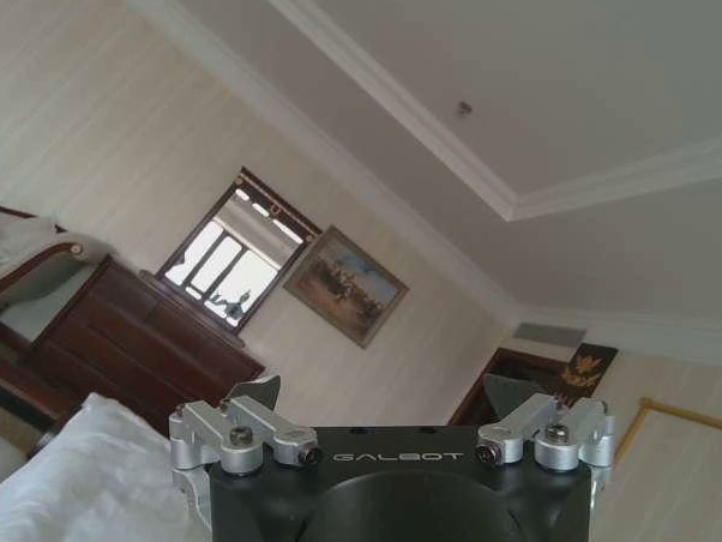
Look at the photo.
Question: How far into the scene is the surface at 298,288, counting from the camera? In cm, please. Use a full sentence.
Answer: From where the picture was taken, the surface at 298,288 is about 352 centimetres away.

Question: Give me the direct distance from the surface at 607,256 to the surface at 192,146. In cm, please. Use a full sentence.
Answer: The straight-line distance between the surface at 607,256 and the surface at 192,146 is 277 centimetres.

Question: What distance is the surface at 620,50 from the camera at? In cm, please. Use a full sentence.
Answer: Measured from the camera, the surface at 620,50 is 169 centimetres away.

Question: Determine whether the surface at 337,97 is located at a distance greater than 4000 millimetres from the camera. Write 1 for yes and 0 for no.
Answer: 0

